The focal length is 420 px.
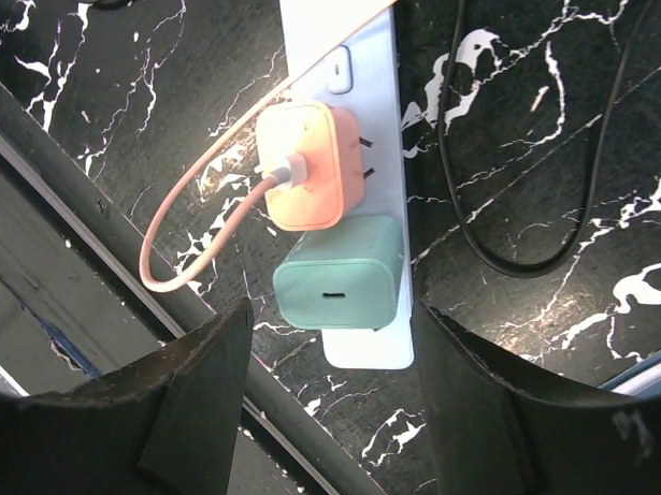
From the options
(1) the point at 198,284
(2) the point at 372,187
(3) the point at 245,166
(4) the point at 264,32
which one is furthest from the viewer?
(1) the point at 198,284

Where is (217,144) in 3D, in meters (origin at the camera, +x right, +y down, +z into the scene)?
(-0.057, -0.053, 0.216)

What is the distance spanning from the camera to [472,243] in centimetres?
19.9

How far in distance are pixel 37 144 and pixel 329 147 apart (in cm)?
21.0

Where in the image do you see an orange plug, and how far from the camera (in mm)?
(311, 170), 138 mm

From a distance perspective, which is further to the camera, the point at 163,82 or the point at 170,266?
the point at 170,266

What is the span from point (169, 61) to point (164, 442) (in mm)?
199

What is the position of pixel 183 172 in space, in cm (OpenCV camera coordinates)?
(-8.0, -4.1, 23.0)

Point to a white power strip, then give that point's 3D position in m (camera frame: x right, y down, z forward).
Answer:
[364,66], at (0.014, -0.072, 0.167)

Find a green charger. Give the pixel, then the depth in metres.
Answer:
[338,278], 0.143 metres

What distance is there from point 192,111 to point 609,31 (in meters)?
0.192

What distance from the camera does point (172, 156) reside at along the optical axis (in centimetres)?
22.9

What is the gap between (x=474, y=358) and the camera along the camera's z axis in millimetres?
89

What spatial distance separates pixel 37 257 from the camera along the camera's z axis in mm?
269

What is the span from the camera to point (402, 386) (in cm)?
23.2

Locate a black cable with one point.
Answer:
[486, 256]

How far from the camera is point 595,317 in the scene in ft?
0.645

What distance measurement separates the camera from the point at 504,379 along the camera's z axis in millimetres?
76

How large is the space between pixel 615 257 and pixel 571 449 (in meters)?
0.170

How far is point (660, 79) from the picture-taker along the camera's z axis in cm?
16.7

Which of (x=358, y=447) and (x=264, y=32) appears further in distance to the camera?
(x=358, y=447)
